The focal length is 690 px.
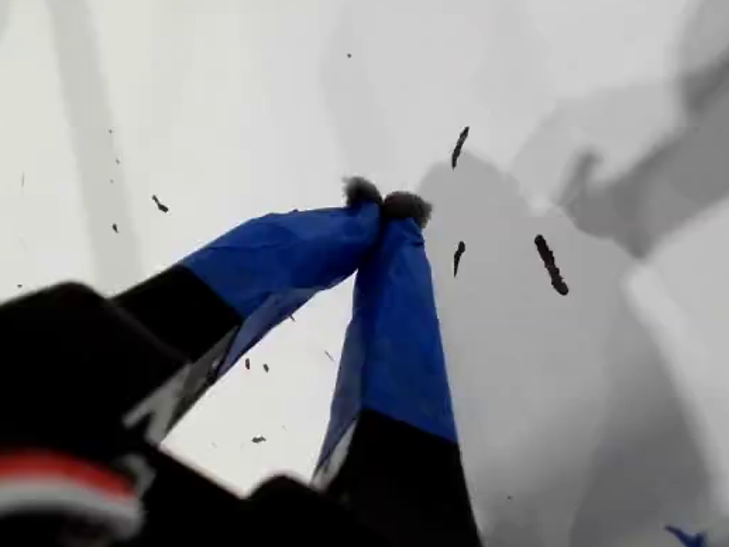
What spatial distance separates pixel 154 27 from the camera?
255 mm

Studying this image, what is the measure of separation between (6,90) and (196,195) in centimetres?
15.6

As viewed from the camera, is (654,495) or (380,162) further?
(380,162)

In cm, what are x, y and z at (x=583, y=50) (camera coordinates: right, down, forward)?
(4.8, -5.0, 15.3)

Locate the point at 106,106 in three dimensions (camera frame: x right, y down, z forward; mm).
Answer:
(-105, -68, 282)

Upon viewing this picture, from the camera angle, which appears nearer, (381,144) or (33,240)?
(381,144)

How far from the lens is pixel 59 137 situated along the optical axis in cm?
30.9

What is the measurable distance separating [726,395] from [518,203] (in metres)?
0.061

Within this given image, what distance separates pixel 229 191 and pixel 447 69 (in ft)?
0.306

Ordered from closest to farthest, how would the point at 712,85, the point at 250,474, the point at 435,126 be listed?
the point at 712,85, the point at 435,126, the point at 250,474

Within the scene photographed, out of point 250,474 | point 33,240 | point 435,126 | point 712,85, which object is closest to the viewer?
point 712,85

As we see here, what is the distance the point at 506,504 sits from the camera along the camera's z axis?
180 millimetres

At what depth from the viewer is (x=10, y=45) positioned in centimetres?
32.9

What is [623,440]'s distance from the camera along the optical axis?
15.9cm

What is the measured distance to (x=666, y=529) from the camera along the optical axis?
0.512 ft

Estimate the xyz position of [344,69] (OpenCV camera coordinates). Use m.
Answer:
(-0.006, -0.058, 0.195)

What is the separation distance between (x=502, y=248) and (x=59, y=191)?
224mm

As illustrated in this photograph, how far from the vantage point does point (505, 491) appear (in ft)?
0.590

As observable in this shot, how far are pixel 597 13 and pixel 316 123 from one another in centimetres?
8.5

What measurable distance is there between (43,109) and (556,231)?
0.254 m

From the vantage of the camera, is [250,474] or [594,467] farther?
[250,474]

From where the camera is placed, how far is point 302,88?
0.678 feet

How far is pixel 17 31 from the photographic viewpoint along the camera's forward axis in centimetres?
32.3
